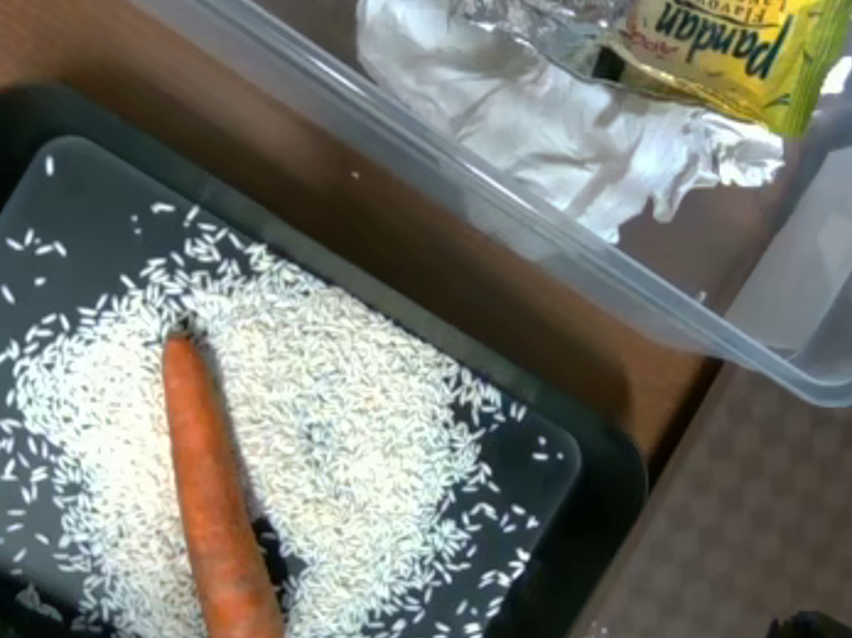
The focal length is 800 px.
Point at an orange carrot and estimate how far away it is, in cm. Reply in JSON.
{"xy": [234, 590], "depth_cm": 29.2}
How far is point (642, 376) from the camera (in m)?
0.341
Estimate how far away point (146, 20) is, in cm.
29.5
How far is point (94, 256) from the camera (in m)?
0.297
